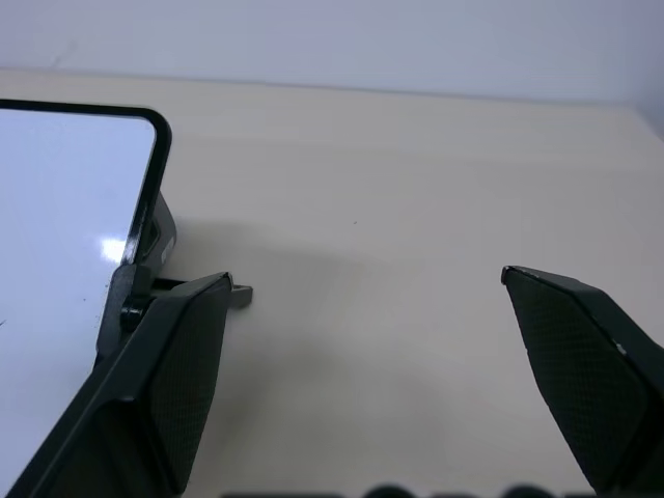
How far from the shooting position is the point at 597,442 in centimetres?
6.9

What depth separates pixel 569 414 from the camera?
0.07 meters

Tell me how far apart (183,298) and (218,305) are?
1.5cm

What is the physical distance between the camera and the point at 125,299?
13.0 centimetres

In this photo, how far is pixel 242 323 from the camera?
22.5 cm

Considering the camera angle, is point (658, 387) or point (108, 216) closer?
point (658, 387)

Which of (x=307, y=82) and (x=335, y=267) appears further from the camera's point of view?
(x=307, y=82)

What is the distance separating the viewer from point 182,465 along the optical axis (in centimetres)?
6.8

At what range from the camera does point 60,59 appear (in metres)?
0.46

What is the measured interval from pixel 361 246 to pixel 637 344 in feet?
0.69

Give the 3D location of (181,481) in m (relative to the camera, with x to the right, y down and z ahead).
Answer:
(-0.024, 0.039, 0.068)

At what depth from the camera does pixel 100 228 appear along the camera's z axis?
0.15 meters

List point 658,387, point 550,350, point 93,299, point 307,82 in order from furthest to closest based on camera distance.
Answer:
point 307,82, point 93,299, point 550,350, point 658,387

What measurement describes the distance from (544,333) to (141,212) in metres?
0.14

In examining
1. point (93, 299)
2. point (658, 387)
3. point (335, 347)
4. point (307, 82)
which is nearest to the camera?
point (658, 387)

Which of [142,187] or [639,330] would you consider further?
[142,187]

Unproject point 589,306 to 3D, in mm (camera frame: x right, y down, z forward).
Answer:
(47, 10, 72)

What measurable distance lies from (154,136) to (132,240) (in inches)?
1.67

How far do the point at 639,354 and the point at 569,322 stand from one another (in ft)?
0.04

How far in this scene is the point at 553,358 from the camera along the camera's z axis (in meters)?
0.08

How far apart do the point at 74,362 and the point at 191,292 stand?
0.278ft

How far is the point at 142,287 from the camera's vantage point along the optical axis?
0.14 meters

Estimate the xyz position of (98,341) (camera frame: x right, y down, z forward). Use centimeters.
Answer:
(-7.1, 2.9, 12.6)
